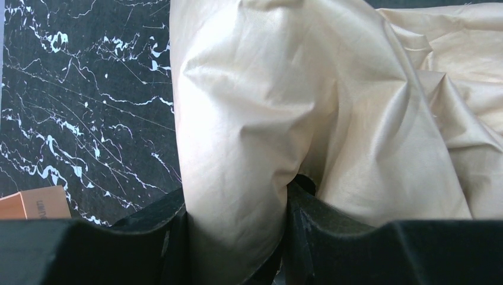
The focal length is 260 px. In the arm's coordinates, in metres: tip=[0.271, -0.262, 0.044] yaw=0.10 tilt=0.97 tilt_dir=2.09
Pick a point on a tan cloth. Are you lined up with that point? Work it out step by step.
Tan cloth: at (337, 91)
Going straight down, the gripper lands at: (264, 170)
Gap right in the picture ≈ 0.056 m
Gap up in the picture ≈ 0.040 m
Picture right, in the arm's axes = (cos(yaw), sin(yaw)) = (cos(0.10), sin(0.10)) = (0.995, 0.100)
Picture up, in the arm's axes = (-sin(yaw), cos(yaw)) = (-0.100, 0.995)
Move = gap right × picture right + gap up × picture up = 0.056 × (0.995, 0.100) + 0.040 × (-0.100, 0.995) = (0.052, 0.045) m
New position = tip + move = (0.271, -0.262) + (0.052, 0.045) = (0.323, -0.217) m
Length of the move = √(0.052² + 0.045²) = 0.069 m
Lined up (within 0.02 m)? 0.069 ≥ 0.02, so no
